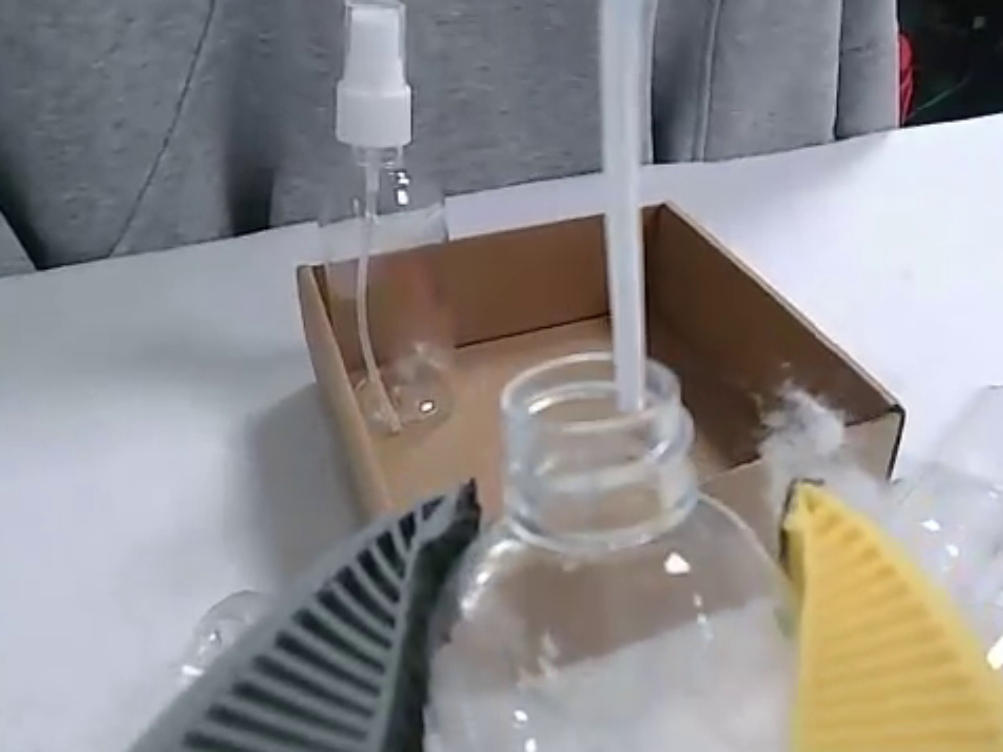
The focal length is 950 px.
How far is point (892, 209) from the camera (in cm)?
50.5
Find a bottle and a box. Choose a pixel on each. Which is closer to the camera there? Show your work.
Bottle: pixel (614, 658), depth: about 10.0 cm
Box: pixel (525, 289), depth: about 39.0 cm
Compare the depths: 10.0 < 39.0
Closer to the camera: bottle
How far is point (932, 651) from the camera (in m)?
0.088
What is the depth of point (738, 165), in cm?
55.1
